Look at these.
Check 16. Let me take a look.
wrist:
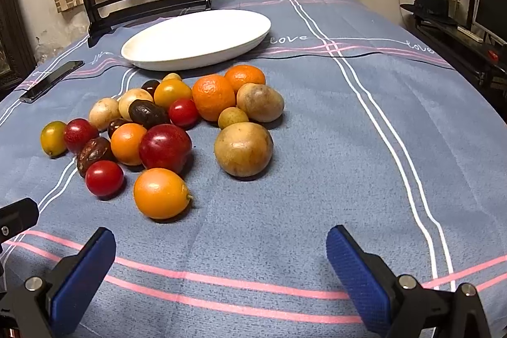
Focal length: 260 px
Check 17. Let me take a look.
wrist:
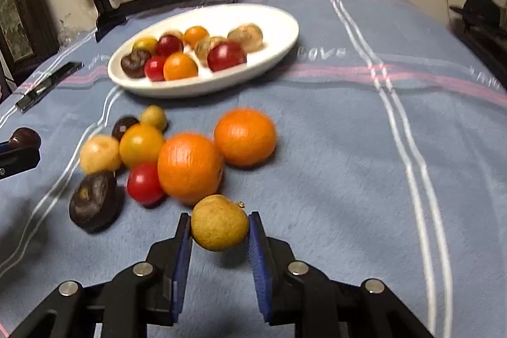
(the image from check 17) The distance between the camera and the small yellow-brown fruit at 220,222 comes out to 11cm.
